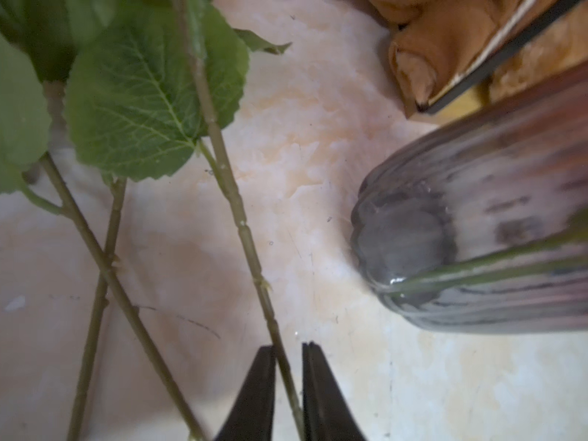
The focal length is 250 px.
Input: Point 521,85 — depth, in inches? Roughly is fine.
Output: 8 inches
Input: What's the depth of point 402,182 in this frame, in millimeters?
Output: 120 millimeters
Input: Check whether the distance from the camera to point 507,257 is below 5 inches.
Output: yes
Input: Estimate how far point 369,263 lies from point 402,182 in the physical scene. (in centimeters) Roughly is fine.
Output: 4 centimeters
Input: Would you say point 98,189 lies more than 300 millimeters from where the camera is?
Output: no
